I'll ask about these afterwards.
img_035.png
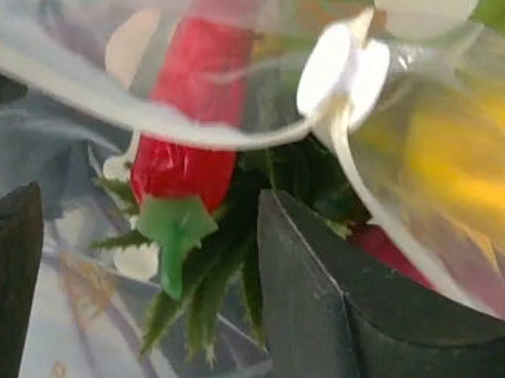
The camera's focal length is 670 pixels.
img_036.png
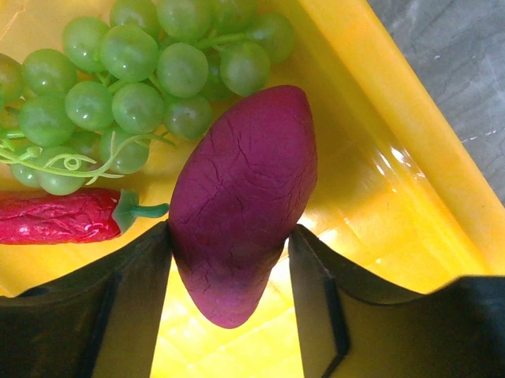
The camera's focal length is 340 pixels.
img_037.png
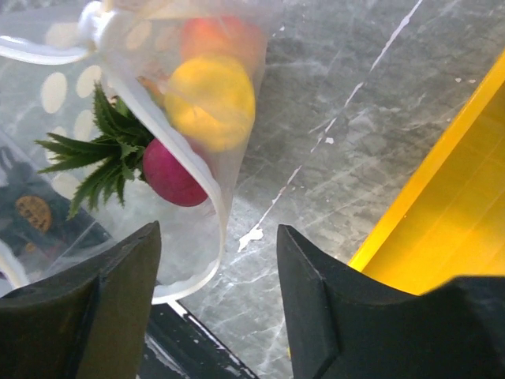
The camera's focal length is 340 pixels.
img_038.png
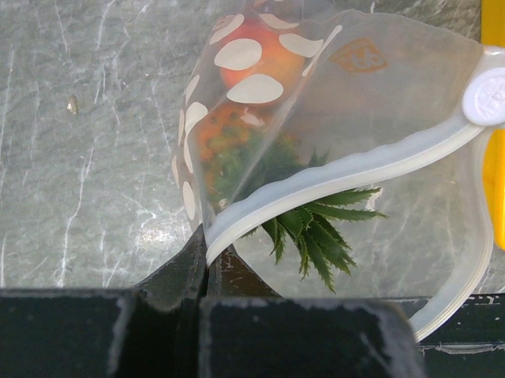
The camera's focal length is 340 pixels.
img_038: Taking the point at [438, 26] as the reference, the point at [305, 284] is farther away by 7 centimetres.
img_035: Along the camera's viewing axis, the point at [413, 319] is 8 centimetres out.
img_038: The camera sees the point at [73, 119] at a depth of 36 centimetres.
